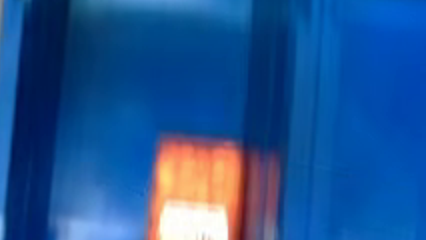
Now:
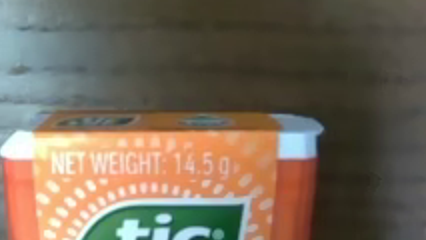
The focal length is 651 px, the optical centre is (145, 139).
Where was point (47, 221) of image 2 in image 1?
out of view
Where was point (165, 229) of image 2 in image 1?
out of view
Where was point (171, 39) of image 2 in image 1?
out of view
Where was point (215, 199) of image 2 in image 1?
out of view
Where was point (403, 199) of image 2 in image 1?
out of view
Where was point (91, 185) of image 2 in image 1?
out of view
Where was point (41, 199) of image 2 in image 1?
out of view
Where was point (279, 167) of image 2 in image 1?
out of view
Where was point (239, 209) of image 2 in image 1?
out of view
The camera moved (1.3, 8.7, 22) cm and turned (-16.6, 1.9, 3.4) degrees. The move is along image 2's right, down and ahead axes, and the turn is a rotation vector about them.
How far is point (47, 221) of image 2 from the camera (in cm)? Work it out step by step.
Match in image 1: out of view, so can't triangulate
Depth by eye ~ 7.2 cm
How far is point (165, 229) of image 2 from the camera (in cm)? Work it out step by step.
Match in image 1: out of view, so can't triangulate
Depth by eye ~ 7.1 cm
